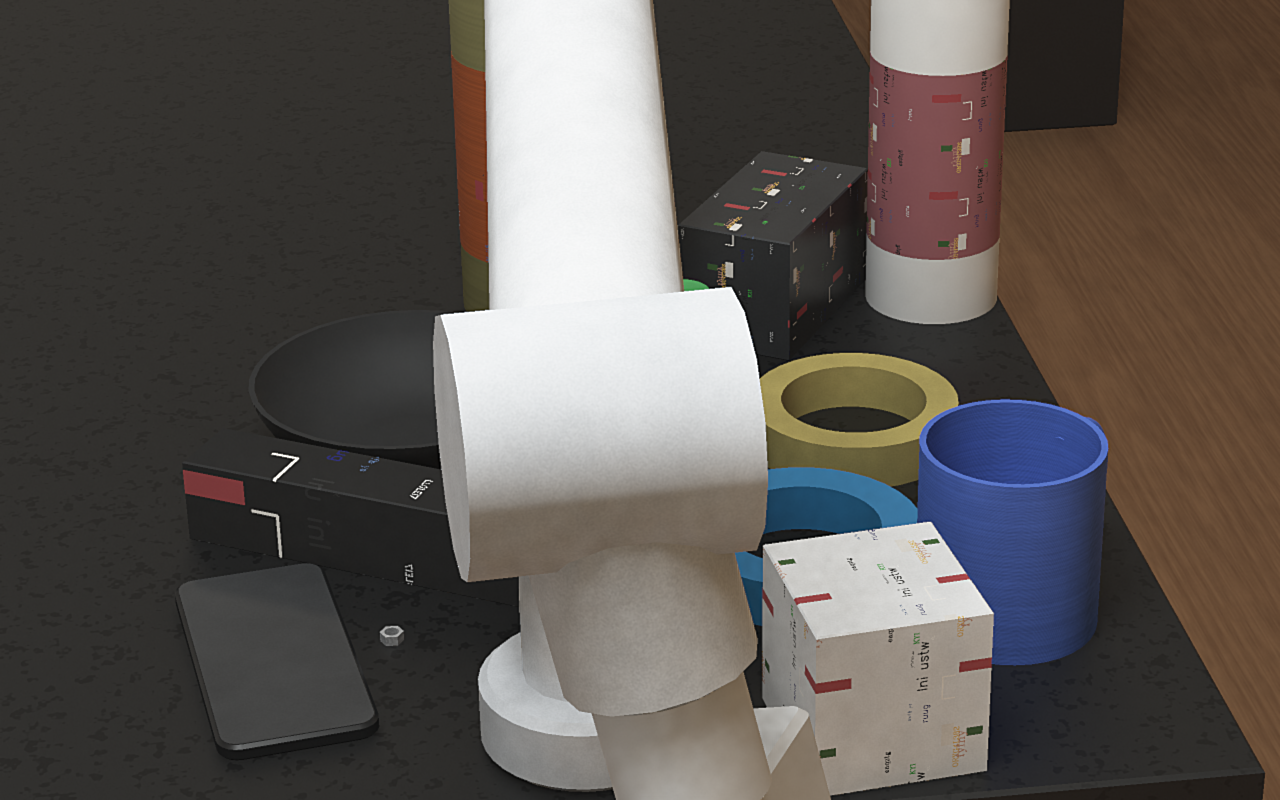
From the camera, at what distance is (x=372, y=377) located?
1.57 m

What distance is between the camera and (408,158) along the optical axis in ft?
6.18

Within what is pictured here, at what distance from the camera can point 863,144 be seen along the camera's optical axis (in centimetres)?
189.1

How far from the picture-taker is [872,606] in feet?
4.00

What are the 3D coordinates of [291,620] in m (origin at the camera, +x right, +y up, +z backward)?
(-0.163, -0.103, -1.358)

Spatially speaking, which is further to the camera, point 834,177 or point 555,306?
point 834,177

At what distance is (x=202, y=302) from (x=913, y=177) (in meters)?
0.42

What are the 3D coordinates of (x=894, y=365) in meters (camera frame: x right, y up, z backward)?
(0.136, 0.018, -1.549)

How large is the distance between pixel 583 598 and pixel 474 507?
45 mm

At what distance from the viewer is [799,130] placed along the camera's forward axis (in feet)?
6.28

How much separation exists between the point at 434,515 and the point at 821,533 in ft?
0.65

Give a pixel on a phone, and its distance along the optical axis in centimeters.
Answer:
(274, 662), 132.5 centimeters

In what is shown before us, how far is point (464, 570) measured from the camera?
0.76m

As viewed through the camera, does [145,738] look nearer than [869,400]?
Yes

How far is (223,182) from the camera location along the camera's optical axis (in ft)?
6.08

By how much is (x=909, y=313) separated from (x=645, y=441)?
928 millimetres

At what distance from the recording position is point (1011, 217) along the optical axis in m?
3.95

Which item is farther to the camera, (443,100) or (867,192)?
(443,100)
